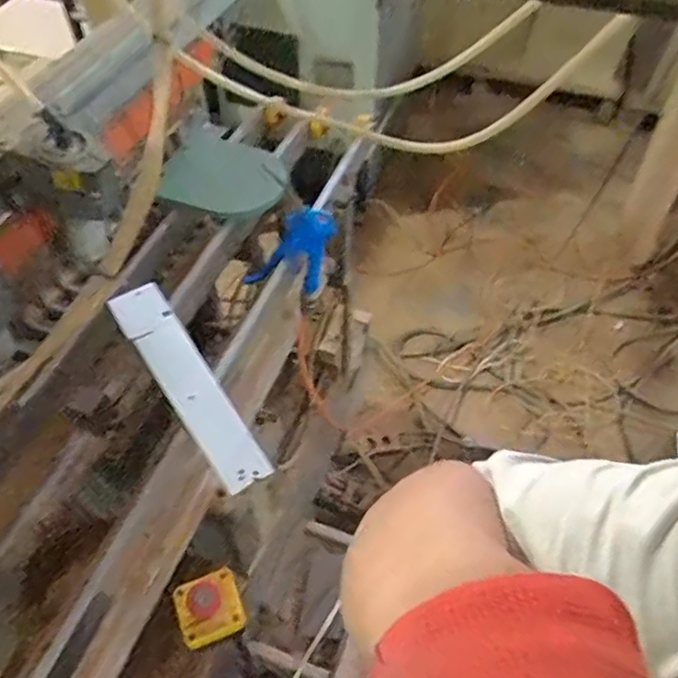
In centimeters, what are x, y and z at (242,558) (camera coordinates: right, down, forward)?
(-15.5, 35.0, 99.4)

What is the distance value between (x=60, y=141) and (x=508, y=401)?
137.3 cm

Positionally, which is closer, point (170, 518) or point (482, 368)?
point (170, 518)

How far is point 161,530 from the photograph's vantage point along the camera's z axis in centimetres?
74.4

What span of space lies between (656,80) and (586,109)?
406mm

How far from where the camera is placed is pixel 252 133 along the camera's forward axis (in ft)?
3.08

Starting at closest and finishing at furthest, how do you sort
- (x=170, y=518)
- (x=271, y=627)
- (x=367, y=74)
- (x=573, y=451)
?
(x=170, y=518)
(x=271, y=627)
(x=573, y=451)
(x=367, y=74)

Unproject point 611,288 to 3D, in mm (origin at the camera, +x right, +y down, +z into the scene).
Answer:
(840, -157, 1917)

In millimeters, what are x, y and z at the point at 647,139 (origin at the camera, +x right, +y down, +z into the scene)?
(1020, -662, 2059)

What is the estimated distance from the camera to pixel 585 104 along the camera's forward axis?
2.01m

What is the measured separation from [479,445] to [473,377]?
216mm

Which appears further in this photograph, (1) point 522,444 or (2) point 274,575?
(1) point 522,444

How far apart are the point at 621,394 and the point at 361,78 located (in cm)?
120.9

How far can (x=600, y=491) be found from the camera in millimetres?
290

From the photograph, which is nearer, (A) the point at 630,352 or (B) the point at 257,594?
(B) the point at 257,594

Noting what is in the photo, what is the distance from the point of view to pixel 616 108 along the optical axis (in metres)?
2.00

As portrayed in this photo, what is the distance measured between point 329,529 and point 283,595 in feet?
0.52

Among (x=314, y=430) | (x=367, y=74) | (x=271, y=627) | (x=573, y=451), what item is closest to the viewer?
(x=271, y=627)

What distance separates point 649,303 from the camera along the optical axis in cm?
185.8

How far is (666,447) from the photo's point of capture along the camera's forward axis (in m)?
1.64

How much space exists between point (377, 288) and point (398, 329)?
0.14 m

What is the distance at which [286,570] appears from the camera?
120.9 cm

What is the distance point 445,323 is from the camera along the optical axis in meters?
1.79
